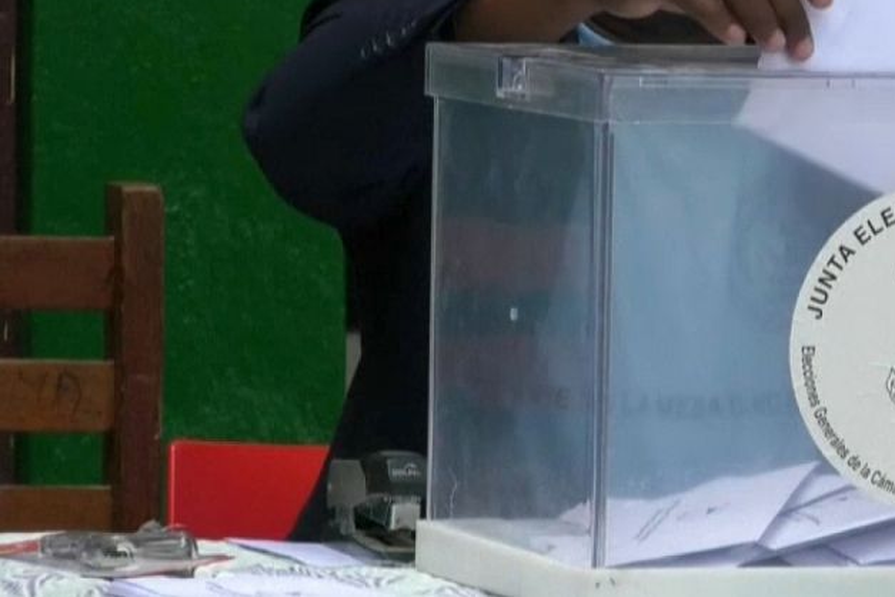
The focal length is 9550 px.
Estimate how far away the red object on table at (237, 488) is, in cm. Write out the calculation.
Edge pixels: (167, 467), (320, 474)
Physical span: about 11.1 cm
Apparent span = sqrt((320 - 167)^2 + (474 - 467)^2) = 153 px
Distance = focal length * physical span / apparent span = 9550 * 11.1 / 153 = 692.8 cm
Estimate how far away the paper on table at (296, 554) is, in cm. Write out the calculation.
Edge pixels: (229, 542), (364, 562)
Physical span: about 8.7 cm
Apparent span = sqrt((364 - 229)^2 + (562 - 542)^2) = 136 px
Distance = focal length * physical span / apparent span = 9550 * 8.7 / 136 = 610.9 cm
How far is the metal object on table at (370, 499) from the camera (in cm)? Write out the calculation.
Edge pixels: (390, 450), (390, 559)
Physical span: about 7.0 cm
Apparent span = 559 - 450 = 109 px
Distance = focal length * physical span / apparent span = 9550 * 7.0 / 109 = 613.3 cm
